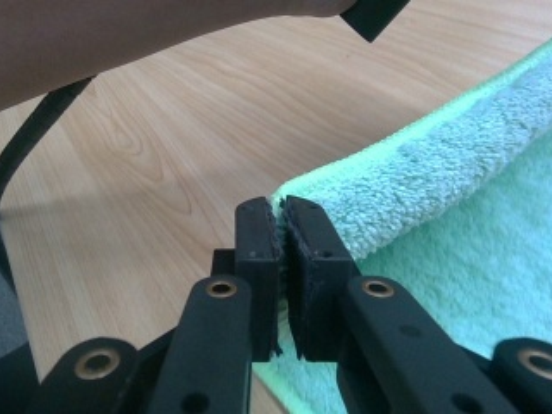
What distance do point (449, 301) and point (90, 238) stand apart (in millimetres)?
188

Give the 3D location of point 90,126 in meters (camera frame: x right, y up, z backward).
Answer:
(-0.152, 0.066, -0.294)

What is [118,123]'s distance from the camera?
0.295 metres

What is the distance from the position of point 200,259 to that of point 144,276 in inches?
1.20

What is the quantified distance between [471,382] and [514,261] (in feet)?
0.503

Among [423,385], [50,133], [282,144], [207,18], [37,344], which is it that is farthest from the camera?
[50,133]

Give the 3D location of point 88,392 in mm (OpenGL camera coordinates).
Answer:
(-25, -25, -48)

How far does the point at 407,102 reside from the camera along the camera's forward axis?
0.285m

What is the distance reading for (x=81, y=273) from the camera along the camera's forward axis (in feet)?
0.630

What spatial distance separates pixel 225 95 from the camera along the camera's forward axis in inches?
12.31

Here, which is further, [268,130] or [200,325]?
[268,130]

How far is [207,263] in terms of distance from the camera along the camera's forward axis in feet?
0.632

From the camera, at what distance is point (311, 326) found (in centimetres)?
7.9

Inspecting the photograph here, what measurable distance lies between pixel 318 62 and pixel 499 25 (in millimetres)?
178

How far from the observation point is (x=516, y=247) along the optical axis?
0.184 meters

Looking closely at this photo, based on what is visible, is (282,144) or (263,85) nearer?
(282,144)

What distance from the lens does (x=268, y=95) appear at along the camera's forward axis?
0.307m
